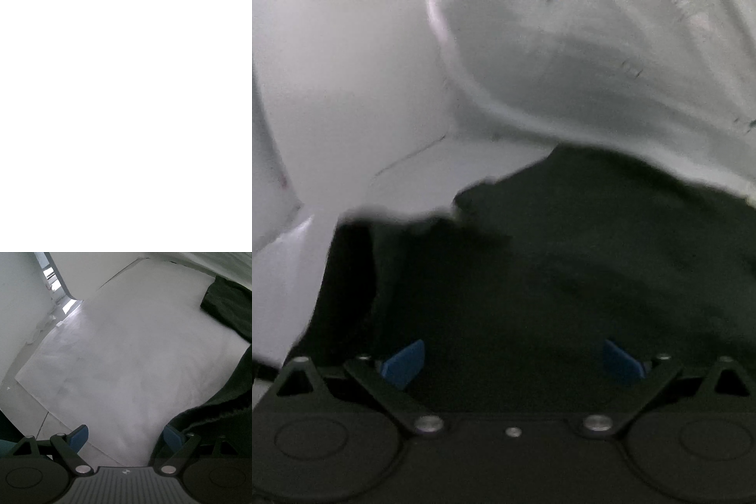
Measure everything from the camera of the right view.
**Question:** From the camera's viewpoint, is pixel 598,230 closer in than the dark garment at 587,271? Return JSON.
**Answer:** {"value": false}

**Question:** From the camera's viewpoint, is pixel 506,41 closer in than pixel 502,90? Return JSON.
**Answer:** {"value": true}

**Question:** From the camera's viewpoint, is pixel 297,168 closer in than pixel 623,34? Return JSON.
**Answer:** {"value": false}

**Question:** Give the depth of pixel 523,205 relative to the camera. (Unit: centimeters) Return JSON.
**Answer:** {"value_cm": 35.3}

